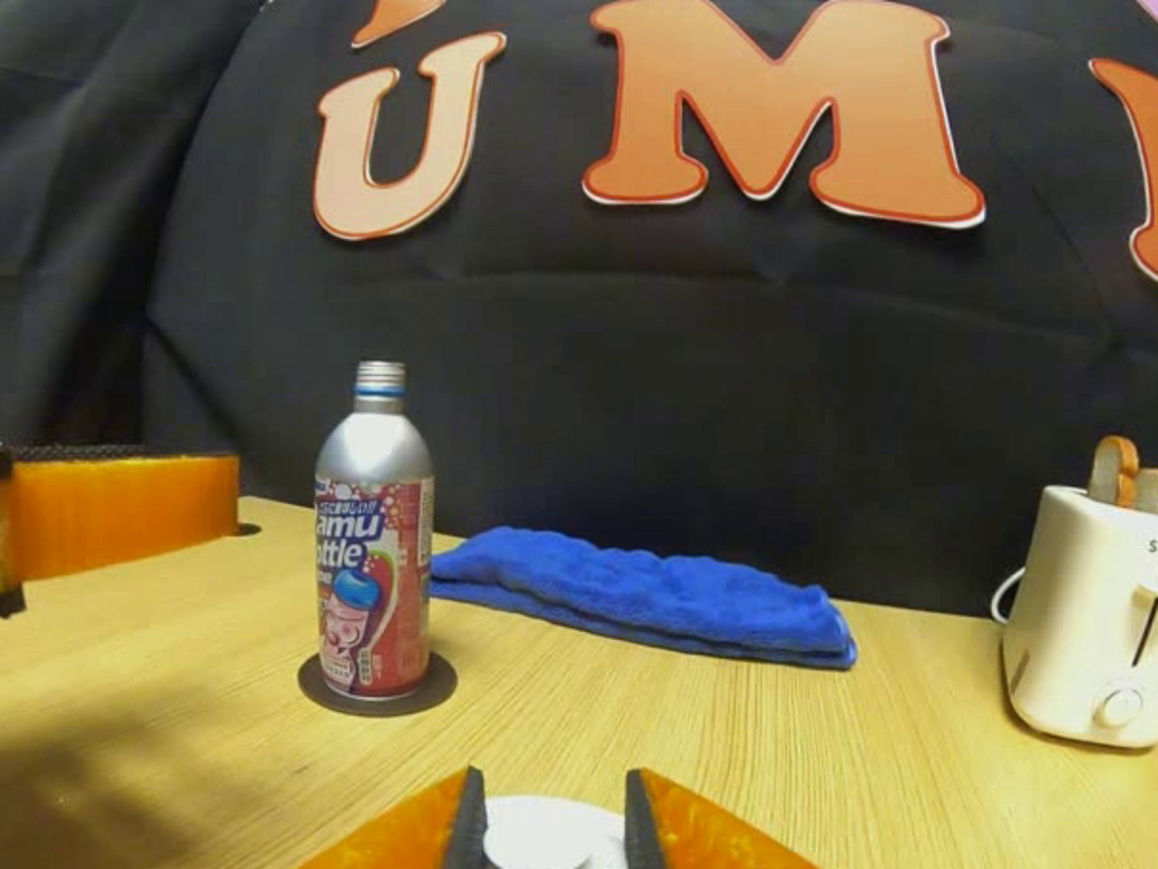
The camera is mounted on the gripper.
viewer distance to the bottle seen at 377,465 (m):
0.279
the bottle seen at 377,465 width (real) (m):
0.058
